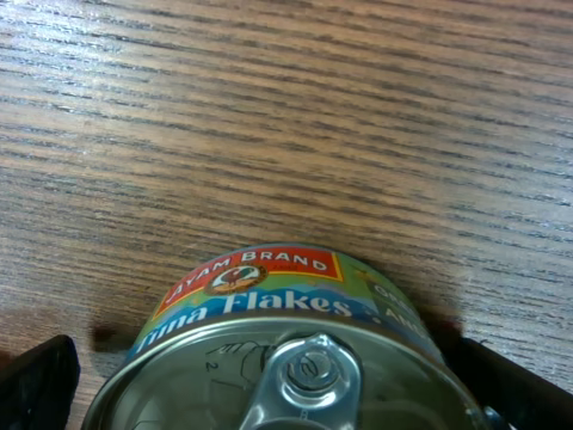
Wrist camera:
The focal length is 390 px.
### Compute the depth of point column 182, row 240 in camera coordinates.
9.2 centimetres

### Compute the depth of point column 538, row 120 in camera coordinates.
8.5 centimetres

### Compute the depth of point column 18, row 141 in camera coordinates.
8.5 centimetres

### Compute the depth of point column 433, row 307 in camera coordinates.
9.7 centimetres

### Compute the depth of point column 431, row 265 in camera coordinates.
9.4 centimetres

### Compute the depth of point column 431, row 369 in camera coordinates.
6.9 centimetres

